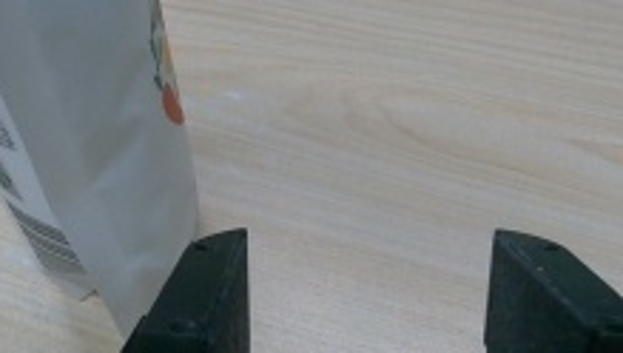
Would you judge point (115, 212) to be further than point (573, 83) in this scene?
No

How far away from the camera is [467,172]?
20.8 cm

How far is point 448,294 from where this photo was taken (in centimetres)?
17.4

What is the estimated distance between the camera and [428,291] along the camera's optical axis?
0.174m

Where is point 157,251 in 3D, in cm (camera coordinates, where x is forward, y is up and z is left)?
(14.4, -1.8, 3.6)

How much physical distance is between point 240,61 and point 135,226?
130 millimetres

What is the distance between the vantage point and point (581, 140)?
0.218m

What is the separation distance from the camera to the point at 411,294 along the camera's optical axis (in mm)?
174

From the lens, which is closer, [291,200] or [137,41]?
[137,41]

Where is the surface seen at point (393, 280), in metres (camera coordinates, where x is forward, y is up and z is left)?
(0.177, -0.030, -0.024)

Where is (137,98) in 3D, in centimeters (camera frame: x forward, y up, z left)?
(12.3, 1.5, 3.4)

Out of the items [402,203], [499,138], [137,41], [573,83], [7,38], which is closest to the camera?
[7,38]

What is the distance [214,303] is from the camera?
0.254 feet

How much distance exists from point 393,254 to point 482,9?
14.4cm

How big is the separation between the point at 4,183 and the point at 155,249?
0.034 m

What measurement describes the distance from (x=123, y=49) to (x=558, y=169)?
15.1cm

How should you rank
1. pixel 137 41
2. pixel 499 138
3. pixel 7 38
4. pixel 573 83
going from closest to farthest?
pixel 7 38 → pixel 137 41 → pixel 499 138 → pixel 573 83

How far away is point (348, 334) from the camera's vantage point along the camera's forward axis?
16.4cm

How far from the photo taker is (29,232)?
14.3 cm

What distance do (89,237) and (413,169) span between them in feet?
0.381

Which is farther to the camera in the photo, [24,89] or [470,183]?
[470,183]

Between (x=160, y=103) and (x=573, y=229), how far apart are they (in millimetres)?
131

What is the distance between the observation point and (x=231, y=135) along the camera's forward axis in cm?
22.2
